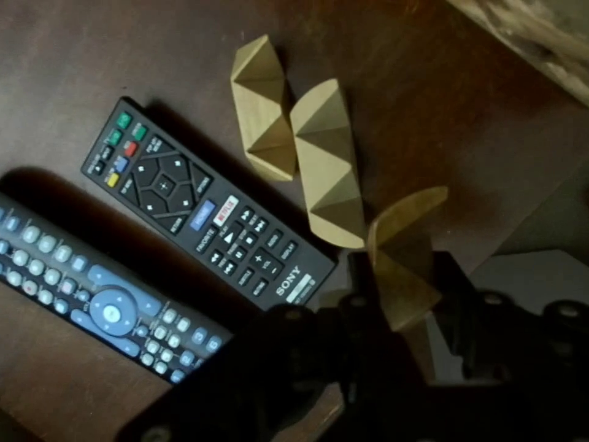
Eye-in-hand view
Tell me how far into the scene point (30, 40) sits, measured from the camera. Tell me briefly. That's 23.8 centimetres.
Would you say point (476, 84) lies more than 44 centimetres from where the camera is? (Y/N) N
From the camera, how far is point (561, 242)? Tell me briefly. Roughly 69.2 centimetres.
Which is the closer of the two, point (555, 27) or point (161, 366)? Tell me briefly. Looks like point (555, 27).
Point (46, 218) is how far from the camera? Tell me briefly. It's about 23.6 centimetres away.
